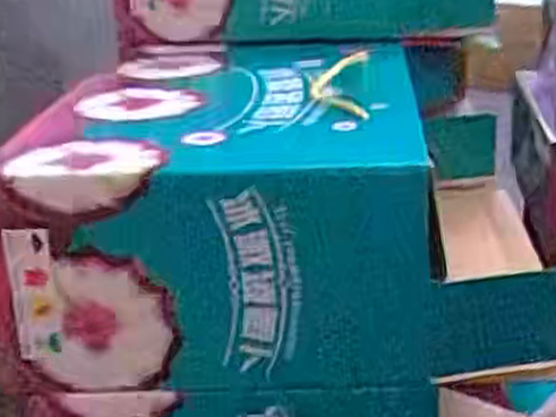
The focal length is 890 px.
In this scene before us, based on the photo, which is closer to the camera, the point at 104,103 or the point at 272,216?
the point at 272,216

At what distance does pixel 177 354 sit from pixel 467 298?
174 millimetres

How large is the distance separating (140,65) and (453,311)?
39.3 centimetres

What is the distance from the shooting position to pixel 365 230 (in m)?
0.497

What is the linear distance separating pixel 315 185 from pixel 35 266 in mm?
169

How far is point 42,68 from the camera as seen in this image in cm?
122.5

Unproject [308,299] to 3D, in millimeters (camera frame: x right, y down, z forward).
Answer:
(18, 53, 518)

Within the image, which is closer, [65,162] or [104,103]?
[65,162]

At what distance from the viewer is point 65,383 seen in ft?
1.803

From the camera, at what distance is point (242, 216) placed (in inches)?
19.64

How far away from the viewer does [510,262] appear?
1.000 metres

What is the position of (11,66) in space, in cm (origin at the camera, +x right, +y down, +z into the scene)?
(-34.9, -18.7, 118.8)

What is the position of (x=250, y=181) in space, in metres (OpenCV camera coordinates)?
(-0.015, -0.015, 0.490)

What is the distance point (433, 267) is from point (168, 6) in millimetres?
438

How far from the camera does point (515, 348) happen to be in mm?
530

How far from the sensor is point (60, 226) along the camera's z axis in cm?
51.2

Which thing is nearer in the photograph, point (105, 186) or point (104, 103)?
point (105, 186)

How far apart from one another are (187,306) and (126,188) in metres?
0.079

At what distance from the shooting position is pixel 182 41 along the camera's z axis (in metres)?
0.835

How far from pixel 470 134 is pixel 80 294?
0.455 metres

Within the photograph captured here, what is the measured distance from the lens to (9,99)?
1186mm
